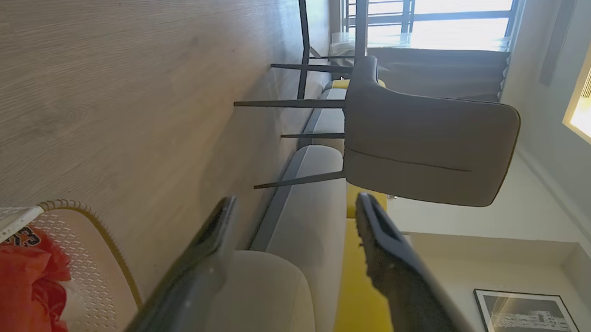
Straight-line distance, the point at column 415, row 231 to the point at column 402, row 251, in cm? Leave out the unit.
285.0
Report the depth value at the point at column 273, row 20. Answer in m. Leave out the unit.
1.518
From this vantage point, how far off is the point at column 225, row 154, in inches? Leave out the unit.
41.4
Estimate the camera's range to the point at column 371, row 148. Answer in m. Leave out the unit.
1.075
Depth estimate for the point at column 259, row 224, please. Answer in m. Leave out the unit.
1.394
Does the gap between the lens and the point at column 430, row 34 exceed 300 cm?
yes
